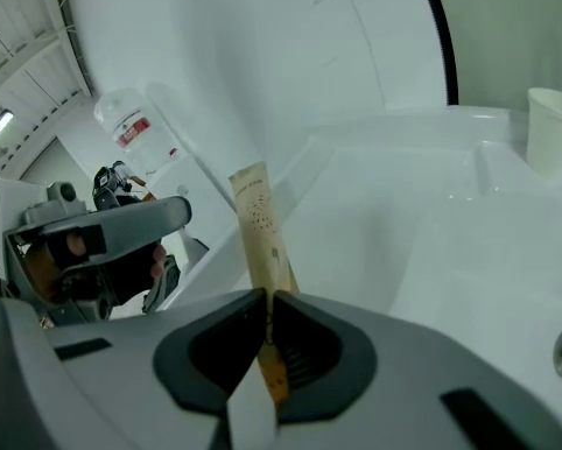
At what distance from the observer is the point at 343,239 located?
187mm

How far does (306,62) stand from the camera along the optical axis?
8.70 inches

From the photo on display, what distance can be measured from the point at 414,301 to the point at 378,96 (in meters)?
0.271

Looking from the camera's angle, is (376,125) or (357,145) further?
(357,145)

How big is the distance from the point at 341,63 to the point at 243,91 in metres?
0.251

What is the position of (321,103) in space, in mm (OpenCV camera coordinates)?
(74, -219, 271)

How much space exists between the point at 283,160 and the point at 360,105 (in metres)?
0.260

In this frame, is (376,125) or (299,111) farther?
(299,111)

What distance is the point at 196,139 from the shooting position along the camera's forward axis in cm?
68.8

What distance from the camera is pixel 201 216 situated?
905 mm

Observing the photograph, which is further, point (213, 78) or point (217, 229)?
point (217, 229)

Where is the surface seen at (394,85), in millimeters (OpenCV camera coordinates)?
(162, -191, 177)

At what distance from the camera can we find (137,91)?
567 millimetres

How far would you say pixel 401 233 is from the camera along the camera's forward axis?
6.06 inches

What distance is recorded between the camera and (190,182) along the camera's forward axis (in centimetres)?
82.3

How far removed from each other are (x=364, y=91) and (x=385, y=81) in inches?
1.46

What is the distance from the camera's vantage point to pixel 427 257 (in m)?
0.129
